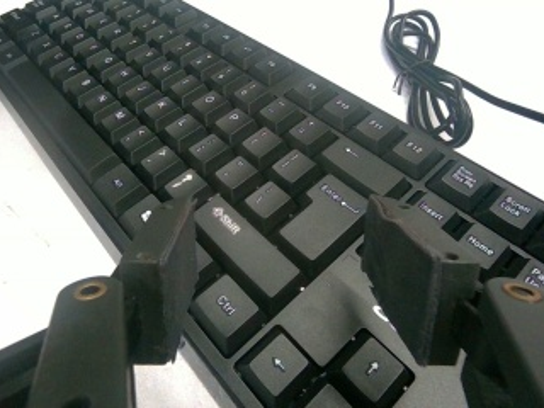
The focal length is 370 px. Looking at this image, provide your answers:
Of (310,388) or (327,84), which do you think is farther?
(327,84)

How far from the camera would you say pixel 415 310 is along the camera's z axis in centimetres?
7.8

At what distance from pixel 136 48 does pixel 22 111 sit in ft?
0.234

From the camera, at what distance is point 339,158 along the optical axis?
0.152 m

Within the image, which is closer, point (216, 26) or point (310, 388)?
point (310, 388)

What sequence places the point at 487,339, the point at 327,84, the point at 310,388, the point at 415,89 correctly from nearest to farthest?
the point at 487,339
the point at 310,388
the point at 327,84
the point at 415,89

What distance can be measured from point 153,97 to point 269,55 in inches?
2.61

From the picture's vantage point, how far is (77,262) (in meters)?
0.151

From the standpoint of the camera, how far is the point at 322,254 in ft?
0.424

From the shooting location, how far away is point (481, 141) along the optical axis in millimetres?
187

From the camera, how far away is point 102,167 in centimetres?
15.9

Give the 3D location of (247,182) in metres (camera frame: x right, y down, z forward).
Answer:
(-0.010, -0.009, 0.149)

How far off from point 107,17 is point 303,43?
0.421 ft

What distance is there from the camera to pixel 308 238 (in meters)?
0.132

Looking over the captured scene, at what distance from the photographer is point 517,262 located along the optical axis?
12.7 cm

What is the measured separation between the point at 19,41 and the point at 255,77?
0.529ft

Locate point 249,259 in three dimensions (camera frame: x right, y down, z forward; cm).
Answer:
(-0.8, 1.9, 12.9)
